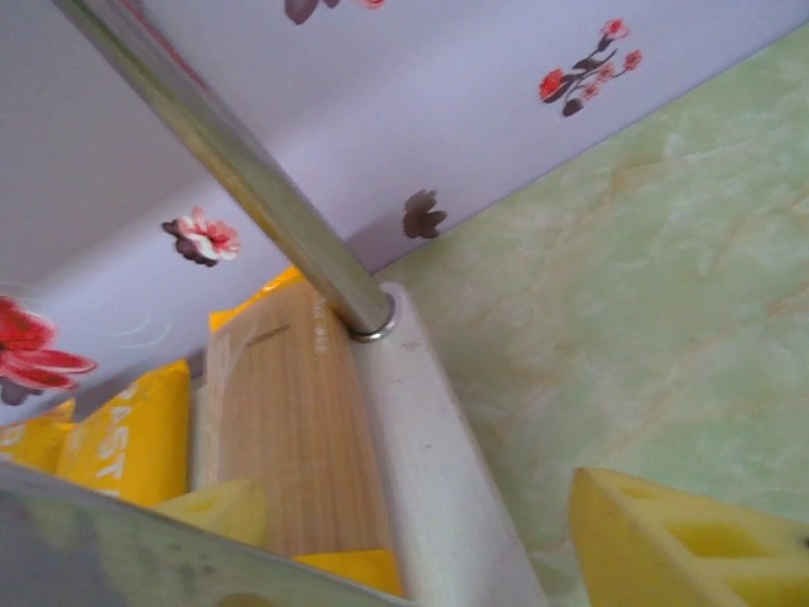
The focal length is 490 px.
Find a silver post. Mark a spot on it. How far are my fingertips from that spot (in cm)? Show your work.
Where the fingertips would meet: at (417, 497), depth ≈ 9.3 cm
Silver post: at (175, 94), depth ≈ 15.3 cm
Forward = object depth - fingertip depth = 15.3 - 9.3 = 6.0 cm
Right of the fingertips ≈ -7.5 cm
Down from the fingertips ≈ -10.2 cm
Total distance = √(forward² + right² + down²) = √(6.0² + (-7.5)² + (-10.2)²) = 14.0 cm
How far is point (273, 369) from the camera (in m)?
0.219
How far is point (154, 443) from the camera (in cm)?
23.5
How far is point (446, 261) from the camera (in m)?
0.345
